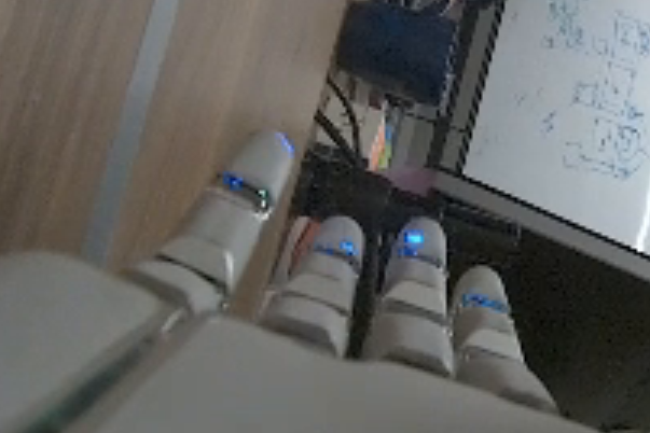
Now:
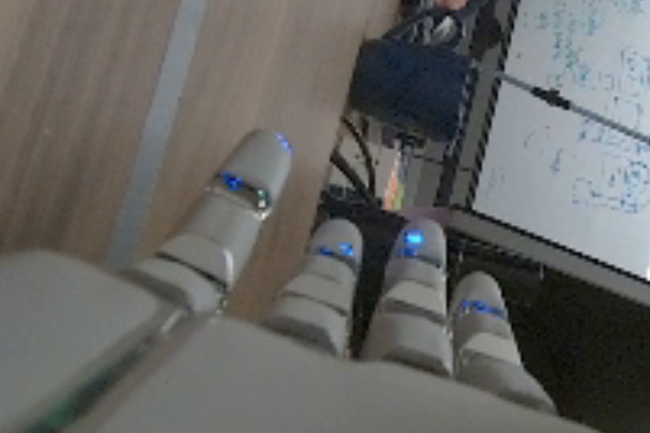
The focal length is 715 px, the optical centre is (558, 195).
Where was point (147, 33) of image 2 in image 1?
[129, 5]
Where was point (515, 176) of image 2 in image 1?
[506, 138]
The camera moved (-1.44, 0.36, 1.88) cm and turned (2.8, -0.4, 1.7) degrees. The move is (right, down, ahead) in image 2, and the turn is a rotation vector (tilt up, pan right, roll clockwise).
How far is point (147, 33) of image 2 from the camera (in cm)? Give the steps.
In image 1: (129, 5)
Lens distortion: small, but non-square pixels can throw off triangulation
Depth ≈ 20.8 cm
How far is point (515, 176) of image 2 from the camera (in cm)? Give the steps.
In image 1: (506, 138)
Lens distortion: small
Without the rotation = (506, 138) rotated by (-2.8, 0.4, -1.7) degrees = (510, 175)
Disparity in x = 510 - 515 = -5 px, too small to triangulate
Depth ≈ 203.2 cm
